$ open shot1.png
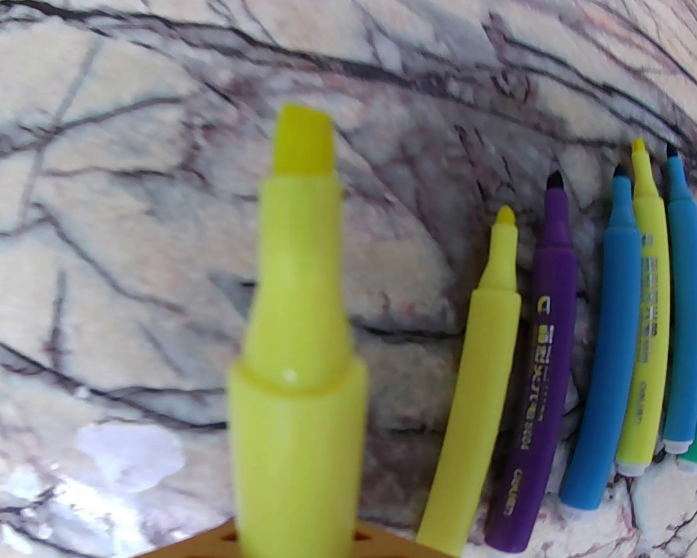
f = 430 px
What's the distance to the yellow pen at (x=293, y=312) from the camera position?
4.9 centimeters.
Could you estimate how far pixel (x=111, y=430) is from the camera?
10.9 centimeters.
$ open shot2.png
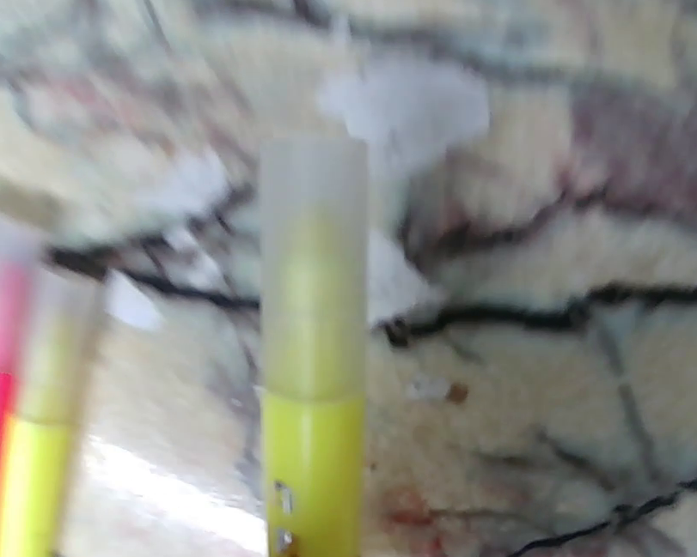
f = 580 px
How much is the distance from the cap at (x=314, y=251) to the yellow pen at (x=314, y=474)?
3.1 centimeters.
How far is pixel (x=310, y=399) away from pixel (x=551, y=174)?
7.2 centimeters.
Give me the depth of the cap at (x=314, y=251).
7.5 centimeters.
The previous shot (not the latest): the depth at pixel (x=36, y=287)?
11.1 centimeters.
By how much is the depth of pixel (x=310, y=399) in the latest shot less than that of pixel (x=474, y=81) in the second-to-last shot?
5.5 centimeters.
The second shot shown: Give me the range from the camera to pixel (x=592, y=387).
11.4 centimeters.
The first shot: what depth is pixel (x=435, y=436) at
11.8 centimeters.
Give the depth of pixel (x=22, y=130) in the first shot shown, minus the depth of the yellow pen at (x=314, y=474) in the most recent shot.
3.8 centimeters.
